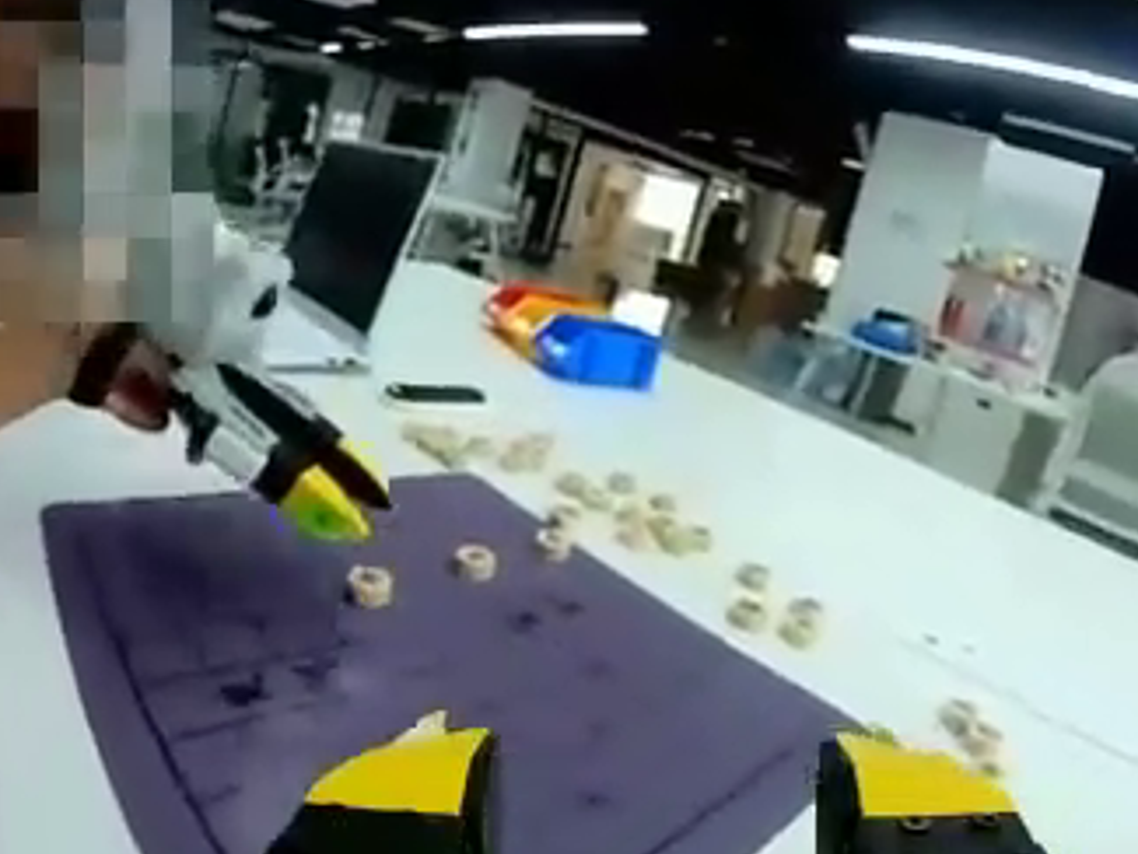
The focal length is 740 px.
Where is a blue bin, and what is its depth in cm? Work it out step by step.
Location: (576, 348)
Edges: (533, 344), (658, 358)
Size in pixels = sqrt((658 - 533)^2 + (358 - 344)^2) = 126 px
Physical size ≈ 18.6 cm
Depth = focal length * physical size / size in pixels = 740 * 18.6 / 126 = 109.2 cm
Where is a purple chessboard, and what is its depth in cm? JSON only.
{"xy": [660, 757], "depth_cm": 33.6}
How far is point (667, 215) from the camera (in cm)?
524.5
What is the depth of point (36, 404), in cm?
31.7
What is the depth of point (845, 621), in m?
0.537
